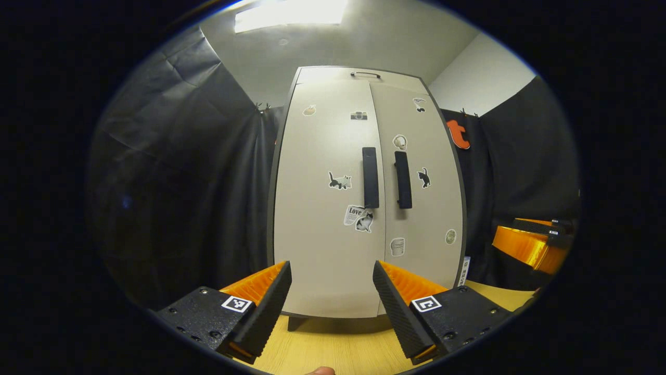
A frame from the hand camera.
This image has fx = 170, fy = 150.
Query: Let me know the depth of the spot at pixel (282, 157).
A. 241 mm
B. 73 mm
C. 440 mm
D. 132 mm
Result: C. 440 mm
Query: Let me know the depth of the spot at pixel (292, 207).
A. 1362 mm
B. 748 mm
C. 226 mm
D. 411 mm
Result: D. 411 mm
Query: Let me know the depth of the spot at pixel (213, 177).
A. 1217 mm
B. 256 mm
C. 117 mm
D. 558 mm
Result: D. 558 mm
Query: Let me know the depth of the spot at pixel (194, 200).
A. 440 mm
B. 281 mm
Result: A. 440 mm
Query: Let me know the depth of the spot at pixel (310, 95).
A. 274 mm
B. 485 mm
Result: B. 485 mm
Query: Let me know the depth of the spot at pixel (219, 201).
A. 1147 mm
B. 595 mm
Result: B. 595 mm
